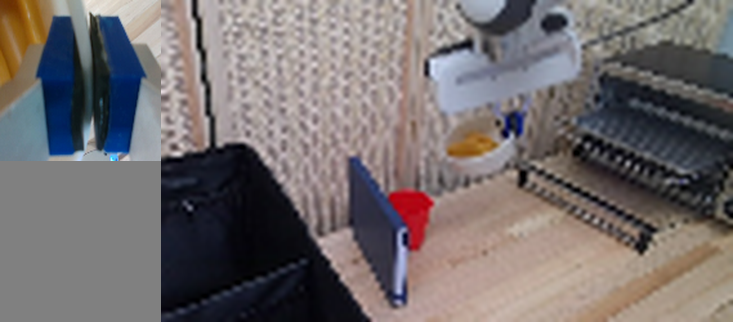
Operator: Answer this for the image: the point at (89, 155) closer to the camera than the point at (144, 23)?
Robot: Nope.
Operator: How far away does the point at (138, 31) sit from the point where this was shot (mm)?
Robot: Close to 347 mm.
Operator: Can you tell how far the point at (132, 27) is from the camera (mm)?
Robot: The depth is 338 mm.
